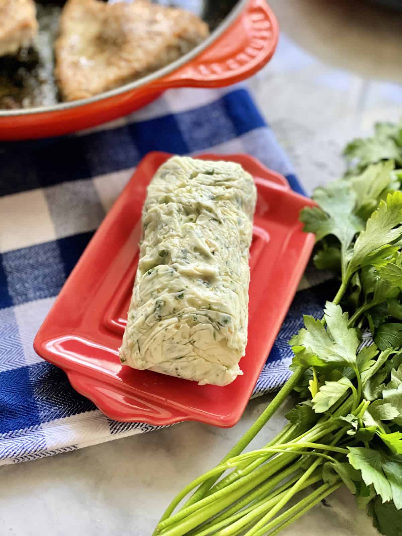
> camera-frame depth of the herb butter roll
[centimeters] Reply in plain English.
40.4 centimeters or so.
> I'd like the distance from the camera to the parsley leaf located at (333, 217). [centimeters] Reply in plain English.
It's about 46.1 centimeters away.
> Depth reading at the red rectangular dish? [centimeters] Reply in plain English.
45.1 centimeters.
